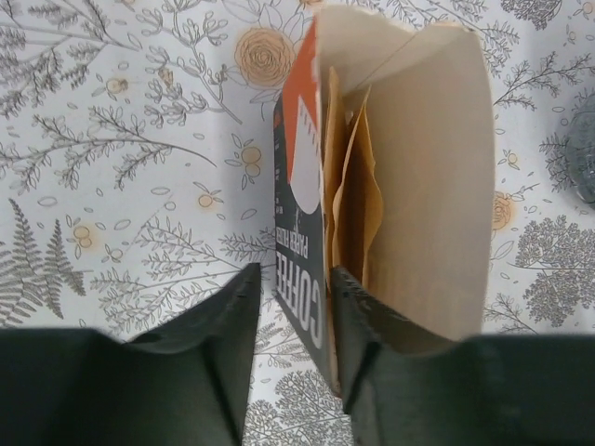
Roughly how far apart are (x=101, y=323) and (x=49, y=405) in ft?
0.74

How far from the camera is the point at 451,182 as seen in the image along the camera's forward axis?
14.2 centimetres

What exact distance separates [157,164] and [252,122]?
0.220ft

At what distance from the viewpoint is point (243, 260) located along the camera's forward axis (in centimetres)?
24.4

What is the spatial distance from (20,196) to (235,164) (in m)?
0.13

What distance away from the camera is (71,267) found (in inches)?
8.84

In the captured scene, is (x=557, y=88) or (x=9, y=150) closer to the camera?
(x=9, y=150)

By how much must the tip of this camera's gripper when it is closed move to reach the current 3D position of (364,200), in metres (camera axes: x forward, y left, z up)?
(0.002, -0.029, 0.030)

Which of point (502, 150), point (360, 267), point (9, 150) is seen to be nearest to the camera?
point (360, 267)

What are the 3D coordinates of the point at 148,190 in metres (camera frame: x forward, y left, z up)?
(0.230, 0.096, 0.023)

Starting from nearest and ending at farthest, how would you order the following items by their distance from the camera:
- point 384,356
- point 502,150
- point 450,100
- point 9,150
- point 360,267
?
point 384,356 < point 450,100 < point 360,267 < point 9,150 < point 502,150

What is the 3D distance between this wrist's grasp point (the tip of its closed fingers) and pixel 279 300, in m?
0.10

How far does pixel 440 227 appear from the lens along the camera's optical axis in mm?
149

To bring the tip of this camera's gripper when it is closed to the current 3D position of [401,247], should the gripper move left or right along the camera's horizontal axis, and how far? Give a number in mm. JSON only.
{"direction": "right", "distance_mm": 49}

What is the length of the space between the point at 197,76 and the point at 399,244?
0.546ft

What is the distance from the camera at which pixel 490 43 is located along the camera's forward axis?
269 millimetres

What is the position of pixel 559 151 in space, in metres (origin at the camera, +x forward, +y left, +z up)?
(0.285, -0.207, 0.059)

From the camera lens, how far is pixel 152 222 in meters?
0.23

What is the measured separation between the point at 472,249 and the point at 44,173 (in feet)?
0.79

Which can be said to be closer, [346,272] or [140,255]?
[346,272]

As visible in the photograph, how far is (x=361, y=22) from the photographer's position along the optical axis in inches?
4.75

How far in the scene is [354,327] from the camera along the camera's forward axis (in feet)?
0.34

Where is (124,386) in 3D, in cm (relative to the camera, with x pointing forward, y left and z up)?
(4.7, 2.3, -2.1)

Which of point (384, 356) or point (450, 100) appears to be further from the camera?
point (450, 100)

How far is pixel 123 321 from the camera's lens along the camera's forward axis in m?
0.23

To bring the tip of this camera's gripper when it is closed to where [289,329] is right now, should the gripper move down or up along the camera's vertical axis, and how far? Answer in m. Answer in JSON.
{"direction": "down", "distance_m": 0.052}

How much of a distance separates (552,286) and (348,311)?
26.2 centimetres
